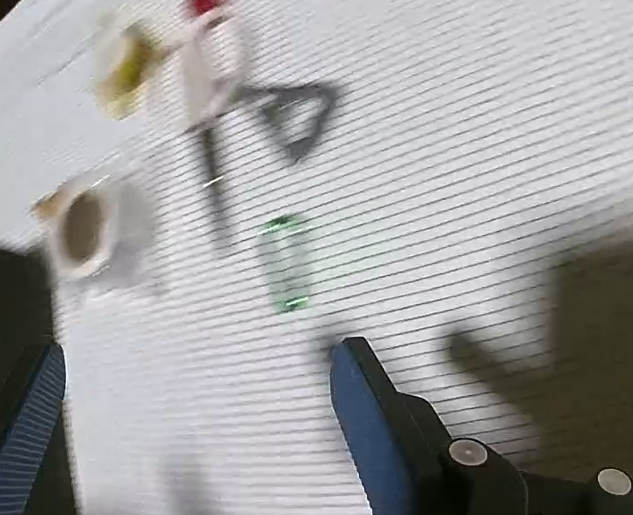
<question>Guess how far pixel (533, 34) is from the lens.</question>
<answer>Maybe 20.4 centimeters.</answer>
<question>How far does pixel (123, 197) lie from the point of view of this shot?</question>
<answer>Close to 28.5 centimeters.</answer>
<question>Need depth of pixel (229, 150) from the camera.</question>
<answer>Close to 27.5 centimeters.</answer>
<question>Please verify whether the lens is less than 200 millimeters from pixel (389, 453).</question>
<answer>Yes</answer>
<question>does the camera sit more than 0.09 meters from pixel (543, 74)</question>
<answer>Yes</answer>
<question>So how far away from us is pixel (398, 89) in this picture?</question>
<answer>23.3 centimeters.</answer>
